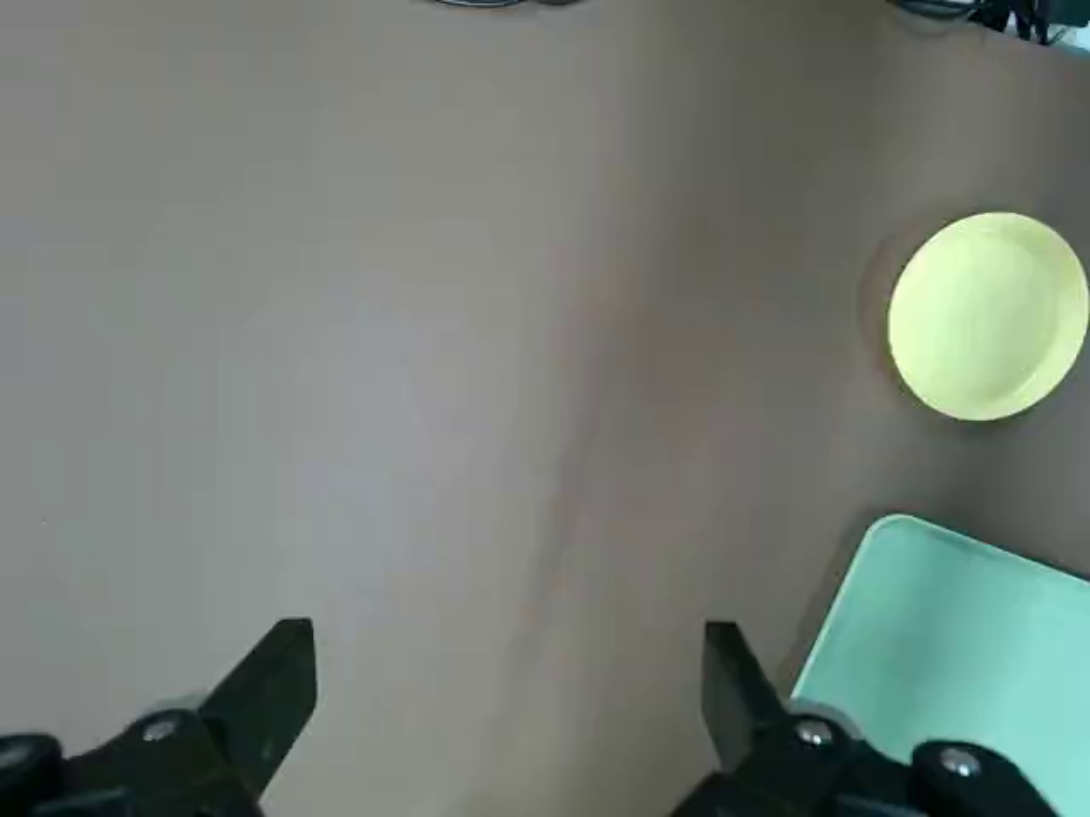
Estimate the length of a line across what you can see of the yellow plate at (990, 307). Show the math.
Real size: about 18.7 cm
Opposite edges: (989, 213), (989, 419)
Apparent size = 419 - 213 = 206 px
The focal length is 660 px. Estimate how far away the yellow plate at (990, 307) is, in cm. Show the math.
Depth = focal length * real size / apparent size = 660 * 18.7 / 206 = 59.9 cm
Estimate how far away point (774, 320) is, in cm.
60.0
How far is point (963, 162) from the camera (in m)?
0.59
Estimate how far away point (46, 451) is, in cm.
58.3
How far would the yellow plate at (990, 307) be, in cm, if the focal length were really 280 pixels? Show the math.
Depth = focal length * real size / apparent size = 280 * 18.7 / 206 = 25.4 cm
